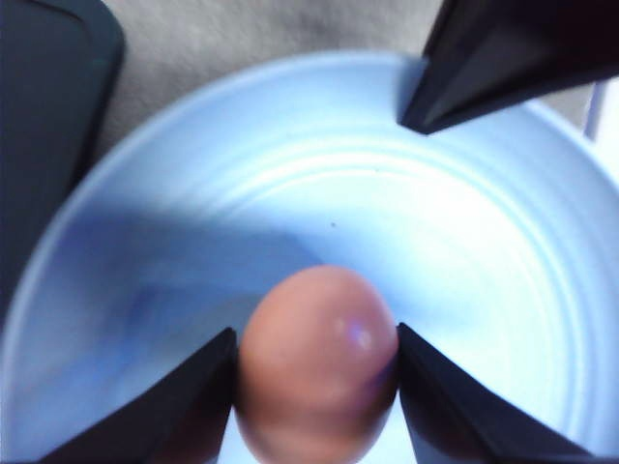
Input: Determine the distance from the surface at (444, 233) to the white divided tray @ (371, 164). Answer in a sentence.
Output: There isn't a white divided tray in this view.
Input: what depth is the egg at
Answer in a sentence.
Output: The egg sits about 102mm away.
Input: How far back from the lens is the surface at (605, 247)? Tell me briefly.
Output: 170mm or so.
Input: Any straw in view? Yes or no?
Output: No
